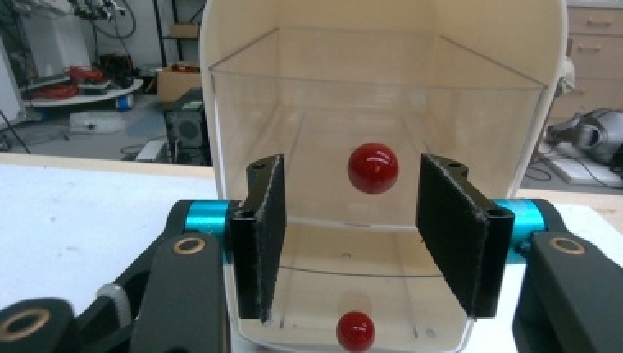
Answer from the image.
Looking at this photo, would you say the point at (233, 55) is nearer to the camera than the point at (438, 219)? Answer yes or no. No
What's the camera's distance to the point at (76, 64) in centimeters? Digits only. 228.2
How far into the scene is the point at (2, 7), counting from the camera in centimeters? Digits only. 202.7
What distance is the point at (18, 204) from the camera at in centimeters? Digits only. 32.9
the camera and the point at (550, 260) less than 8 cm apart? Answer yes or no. Yes
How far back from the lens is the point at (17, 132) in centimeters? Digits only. 195.3
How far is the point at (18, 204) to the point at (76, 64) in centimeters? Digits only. 243.2
